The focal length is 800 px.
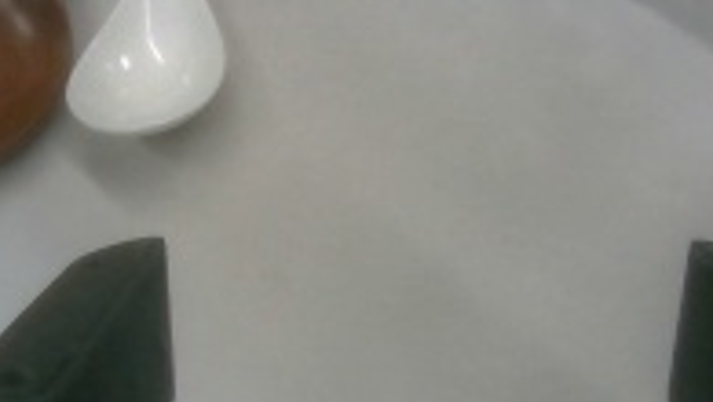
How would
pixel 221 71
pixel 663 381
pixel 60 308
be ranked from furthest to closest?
pixel 221 71
pixel 663 381
pixel 60 308

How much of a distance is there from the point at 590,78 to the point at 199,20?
0.11 metres

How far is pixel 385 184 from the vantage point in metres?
0.21

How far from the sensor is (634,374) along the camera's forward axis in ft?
0.61

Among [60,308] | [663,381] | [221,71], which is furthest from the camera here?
[221,71]

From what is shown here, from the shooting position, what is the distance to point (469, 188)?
213mm

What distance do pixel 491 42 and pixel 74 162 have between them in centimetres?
12.4

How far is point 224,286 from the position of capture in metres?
0.20

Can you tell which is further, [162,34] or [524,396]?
[162,34]

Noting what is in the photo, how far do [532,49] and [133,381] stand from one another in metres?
0.18

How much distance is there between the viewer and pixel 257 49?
0.782ft

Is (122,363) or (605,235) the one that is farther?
(605,235)

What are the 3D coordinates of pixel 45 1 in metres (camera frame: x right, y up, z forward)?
(-0.090, 0.058, 0.232)

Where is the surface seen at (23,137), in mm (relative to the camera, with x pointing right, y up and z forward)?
(-93, 18, 223)

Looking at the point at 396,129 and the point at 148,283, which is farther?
the point at 396,129

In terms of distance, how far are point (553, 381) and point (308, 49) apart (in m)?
0.12

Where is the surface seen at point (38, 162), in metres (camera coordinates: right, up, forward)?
(-0.090, 0.011, 0.224)

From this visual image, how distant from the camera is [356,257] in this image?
0.674 feet

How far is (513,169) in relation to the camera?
0.21 meters

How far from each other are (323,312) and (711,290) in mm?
119

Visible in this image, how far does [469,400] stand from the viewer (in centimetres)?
18.7

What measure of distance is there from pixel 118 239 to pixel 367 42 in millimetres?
91

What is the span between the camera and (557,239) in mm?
205
